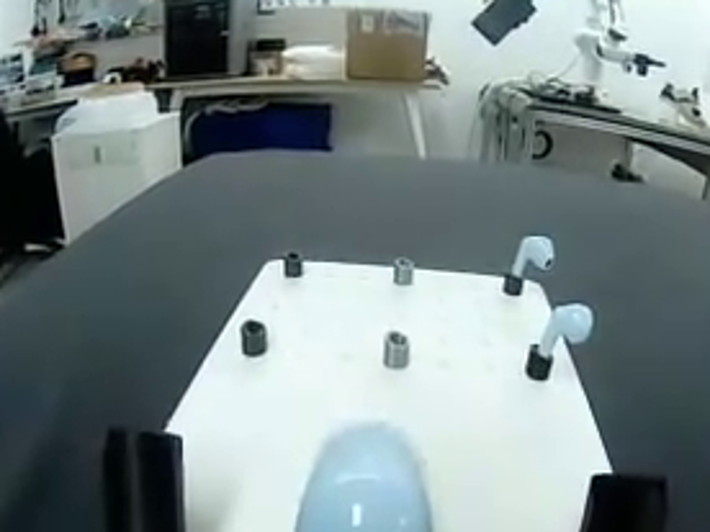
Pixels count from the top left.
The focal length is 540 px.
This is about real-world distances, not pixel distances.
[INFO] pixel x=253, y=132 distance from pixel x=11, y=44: 2.05 m.
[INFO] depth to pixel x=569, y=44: 2.65 m.
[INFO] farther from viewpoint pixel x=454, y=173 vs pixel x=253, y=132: Pixel x=253, y=132.
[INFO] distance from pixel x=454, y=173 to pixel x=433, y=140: 2.49 m.
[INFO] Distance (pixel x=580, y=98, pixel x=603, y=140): 0.83 m.
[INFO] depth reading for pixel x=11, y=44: 2.96 m.
